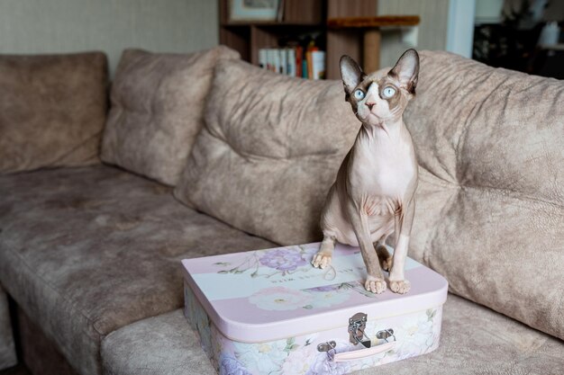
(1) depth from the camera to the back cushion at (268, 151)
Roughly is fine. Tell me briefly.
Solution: It's roughly 2.0m from the lens.
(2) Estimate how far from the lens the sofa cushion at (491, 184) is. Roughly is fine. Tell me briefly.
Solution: It's 1.6m away.
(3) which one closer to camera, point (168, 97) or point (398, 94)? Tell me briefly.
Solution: Point (398, 94) is nearer the lens.
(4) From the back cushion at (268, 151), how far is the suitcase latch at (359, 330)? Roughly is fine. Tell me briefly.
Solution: approx 0.7m
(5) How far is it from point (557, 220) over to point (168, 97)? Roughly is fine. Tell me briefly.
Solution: My estimate is 1.3m.
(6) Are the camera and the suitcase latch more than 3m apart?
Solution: no
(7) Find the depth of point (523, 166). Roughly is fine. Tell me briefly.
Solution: Its depth is about 1.5m.
